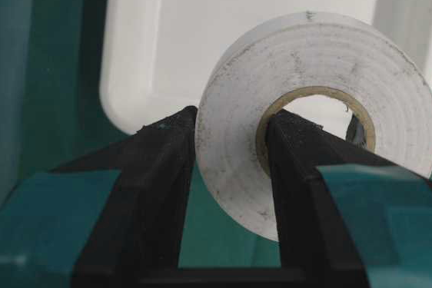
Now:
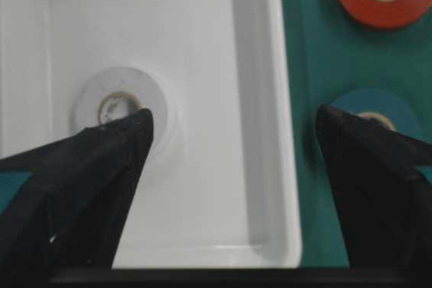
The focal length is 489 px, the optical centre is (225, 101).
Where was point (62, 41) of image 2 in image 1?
out of view
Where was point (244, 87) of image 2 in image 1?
out of view
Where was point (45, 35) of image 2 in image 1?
out of view
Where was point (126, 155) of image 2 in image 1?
on the gripper
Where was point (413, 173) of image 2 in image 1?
on the gripper
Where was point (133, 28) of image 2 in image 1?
out of view
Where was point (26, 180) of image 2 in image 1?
on the gripper
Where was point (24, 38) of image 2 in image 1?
out of view
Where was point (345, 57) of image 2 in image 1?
out of view
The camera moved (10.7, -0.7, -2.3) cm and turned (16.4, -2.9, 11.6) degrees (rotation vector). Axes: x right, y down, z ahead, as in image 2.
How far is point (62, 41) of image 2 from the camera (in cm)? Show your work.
Match in image 1: out of view, so can't triangulate
Depth by eye ≈ 41.1 cm
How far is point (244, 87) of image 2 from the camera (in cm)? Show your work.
Match in image 1: out of view, so can't triangulate
Depth by eye ≈ 37.9 cm
